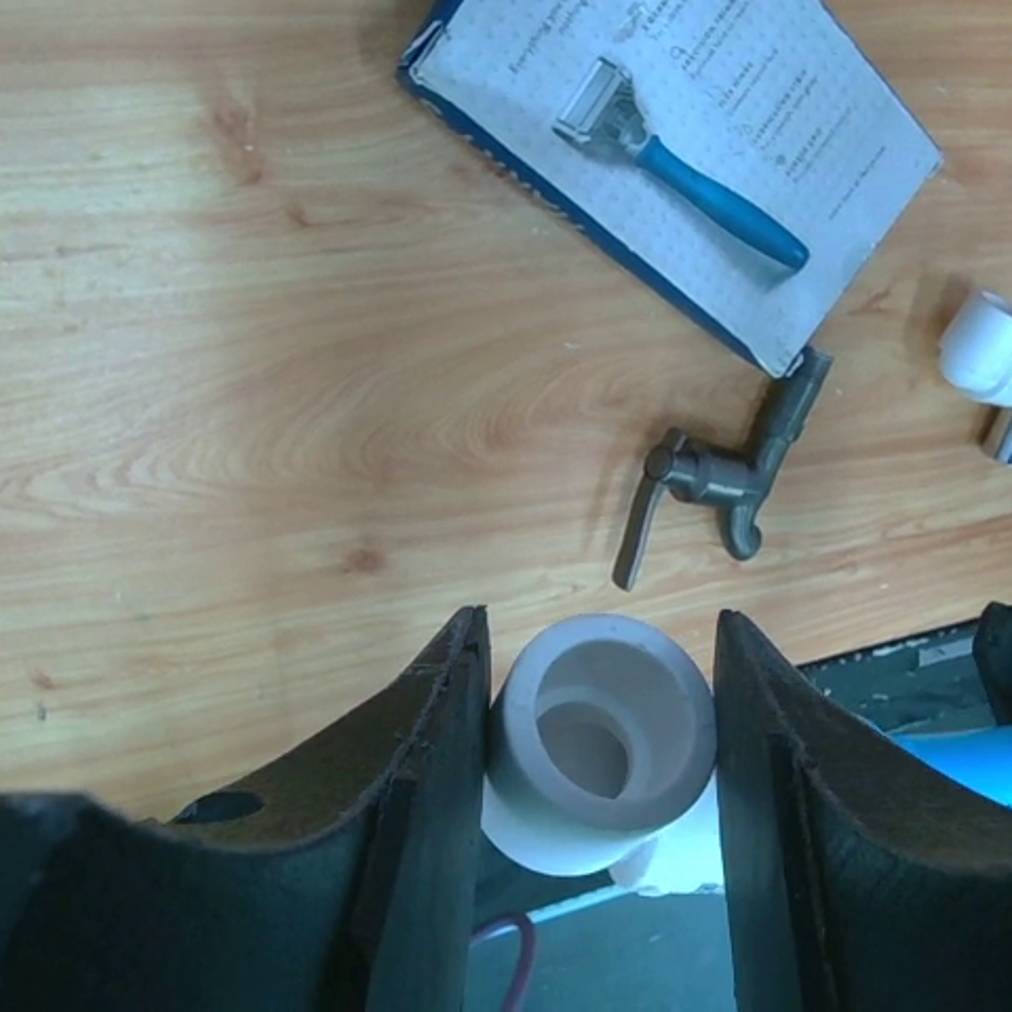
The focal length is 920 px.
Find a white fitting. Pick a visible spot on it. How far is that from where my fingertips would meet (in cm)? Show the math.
Where the fingertips would meet: pixel (606, 621), depth ~ 14.9 cm
White fitting: pixel (601, 749), depth ~ 13.8 cm
Ahead = object depth - fingertip depth = 13.8 - 14.9 = -1.1 cm
Right of the fingertips ~ -0.1 cm
Down from the fingertips ~ 1.8 cm
Total distance = sqrt(ahead**2 + right**2 + down**2) = sqrt((-1.1)**2 + (-0.1)**2 + 1.8**2) = 2.1 cm
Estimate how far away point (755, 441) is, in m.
0.428
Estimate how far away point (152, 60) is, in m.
0.287
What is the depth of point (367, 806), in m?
0.072
